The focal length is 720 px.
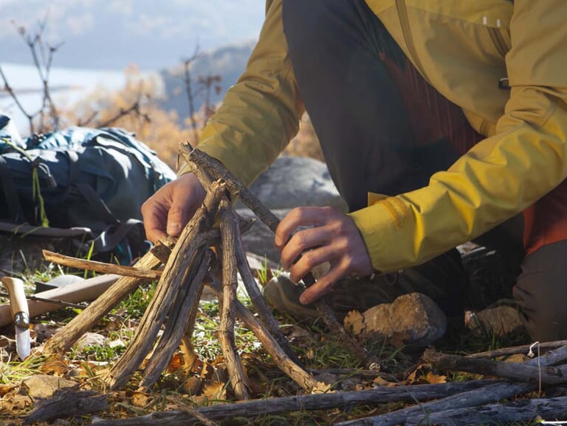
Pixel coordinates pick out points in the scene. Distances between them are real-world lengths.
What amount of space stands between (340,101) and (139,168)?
6.15 ft

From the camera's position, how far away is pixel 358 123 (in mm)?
2488

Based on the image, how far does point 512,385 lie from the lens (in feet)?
6.09

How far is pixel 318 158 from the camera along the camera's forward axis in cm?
1207

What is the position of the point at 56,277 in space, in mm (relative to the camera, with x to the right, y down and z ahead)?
(-1065, 300, 3395)

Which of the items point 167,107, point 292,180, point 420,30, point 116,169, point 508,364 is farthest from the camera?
point 167,107

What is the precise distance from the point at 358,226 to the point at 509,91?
2.28 ft

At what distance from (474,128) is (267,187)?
385 cm

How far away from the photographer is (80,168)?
3.85 m

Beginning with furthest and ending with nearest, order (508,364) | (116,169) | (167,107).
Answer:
(167,107), (116,169), (508,364)

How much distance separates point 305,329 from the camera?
8.60 feet

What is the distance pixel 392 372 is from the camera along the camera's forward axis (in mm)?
2195

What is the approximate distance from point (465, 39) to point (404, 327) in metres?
0.95

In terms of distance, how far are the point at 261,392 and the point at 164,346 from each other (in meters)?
0.30

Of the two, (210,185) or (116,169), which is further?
(116,169)

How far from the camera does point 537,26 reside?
2020 millimetres

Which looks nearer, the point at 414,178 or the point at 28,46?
the point at 414,178

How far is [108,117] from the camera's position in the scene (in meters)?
9.01

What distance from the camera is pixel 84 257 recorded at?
3623mm

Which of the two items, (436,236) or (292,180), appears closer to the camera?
(436,236)

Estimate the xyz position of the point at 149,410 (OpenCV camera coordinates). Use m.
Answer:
(-0.35, 0.51, 1.86)

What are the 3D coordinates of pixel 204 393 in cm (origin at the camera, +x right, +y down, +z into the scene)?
(-22, 51, 202)

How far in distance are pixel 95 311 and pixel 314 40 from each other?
1.16m
